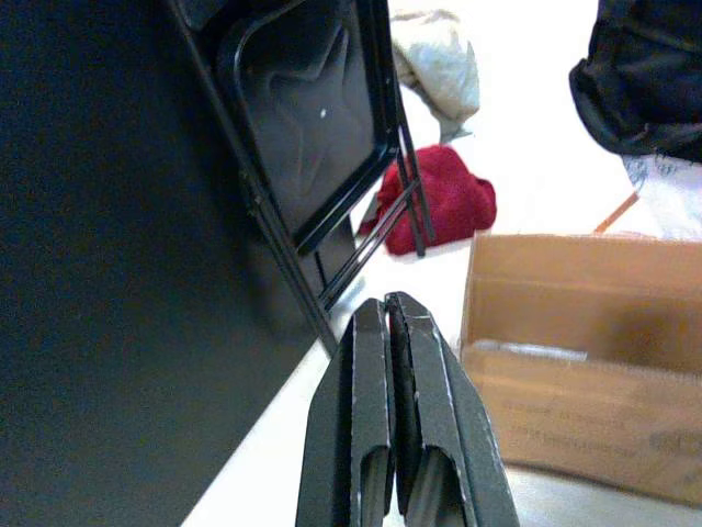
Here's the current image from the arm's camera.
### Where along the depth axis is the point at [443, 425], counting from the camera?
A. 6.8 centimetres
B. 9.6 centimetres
A.

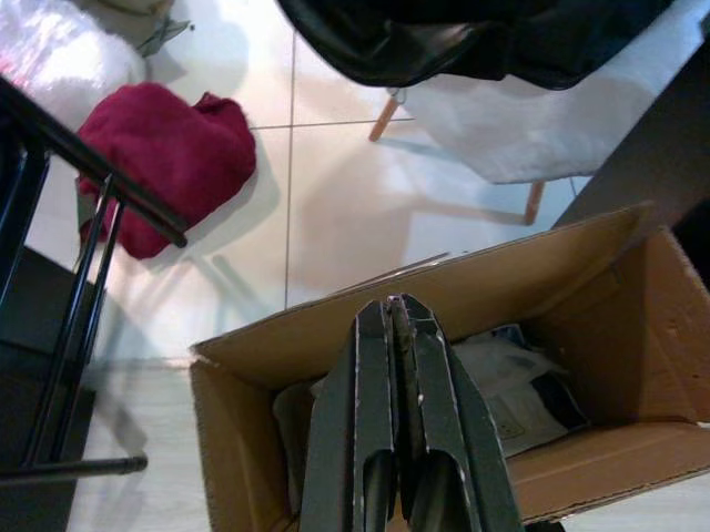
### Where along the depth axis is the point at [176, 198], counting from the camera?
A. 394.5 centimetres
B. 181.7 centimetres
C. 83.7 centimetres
C.

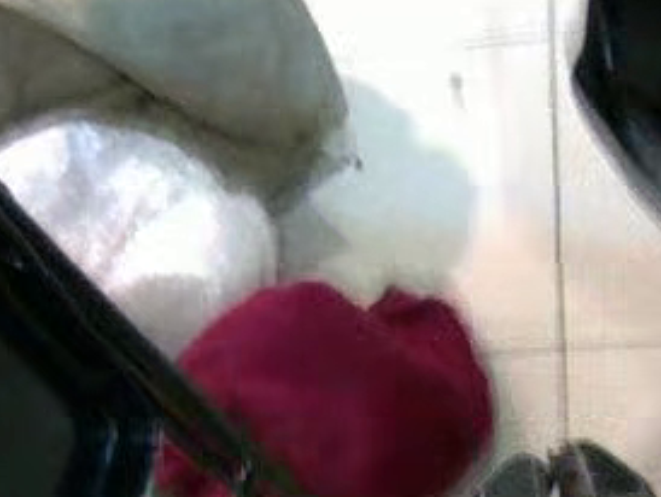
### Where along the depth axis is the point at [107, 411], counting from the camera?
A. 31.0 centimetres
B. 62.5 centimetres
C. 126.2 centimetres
B.

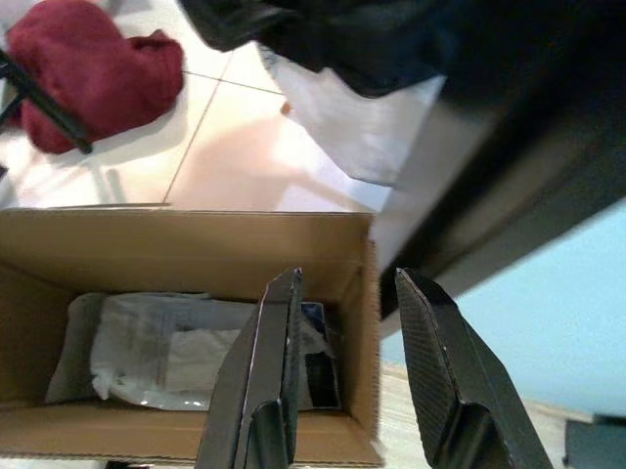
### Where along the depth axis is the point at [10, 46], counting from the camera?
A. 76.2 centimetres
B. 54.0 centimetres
A.

